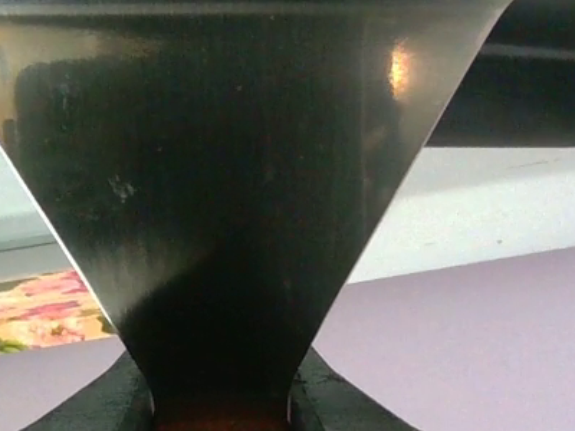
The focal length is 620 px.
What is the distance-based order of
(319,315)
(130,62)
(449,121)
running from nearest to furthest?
(130,62) → (319,315) → (449,121)

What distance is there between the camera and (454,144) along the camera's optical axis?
0.614 feet

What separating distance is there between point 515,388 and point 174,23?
57.8 centimetres

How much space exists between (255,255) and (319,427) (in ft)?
0.080

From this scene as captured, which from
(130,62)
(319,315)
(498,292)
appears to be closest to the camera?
(130,62)

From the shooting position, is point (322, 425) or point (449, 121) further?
point (449, 121)

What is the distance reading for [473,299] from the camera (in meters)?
0.589

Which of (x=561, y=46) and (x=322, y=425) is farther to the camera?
(x=561, y=46)

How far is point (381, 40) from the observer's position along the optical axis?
0.065 meters

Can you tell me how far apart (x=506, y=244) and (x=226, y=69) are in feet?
1.511

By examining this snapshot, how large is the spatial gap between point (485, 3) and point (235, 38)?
0.025m

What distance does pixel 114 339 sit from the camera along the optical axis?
1.854 feet

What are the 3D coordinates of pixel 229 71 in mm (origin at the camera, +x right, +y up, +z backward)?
(-6, 15, -64)

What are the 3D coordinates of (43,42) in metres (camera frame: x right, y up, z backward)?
(-0.024, 0.017, -0.061)

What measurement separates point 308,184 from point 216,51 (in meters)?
0.019

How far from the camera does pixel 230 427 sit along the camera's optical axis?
94 mm

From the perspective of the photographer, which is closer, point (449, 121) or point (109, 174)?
point (109, 174)

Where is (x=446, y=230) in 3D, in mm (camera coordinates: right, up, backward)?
(99, -10, -402)

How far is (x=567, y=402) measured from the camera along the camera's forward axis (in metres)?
0.566

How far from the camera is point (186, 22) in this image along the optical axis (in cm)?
6.1

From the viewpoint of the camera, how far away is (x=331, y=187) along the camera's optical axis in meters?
0.074

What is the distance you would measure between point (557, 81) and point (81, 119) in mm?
169

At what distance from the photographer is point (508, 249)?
1.666ft
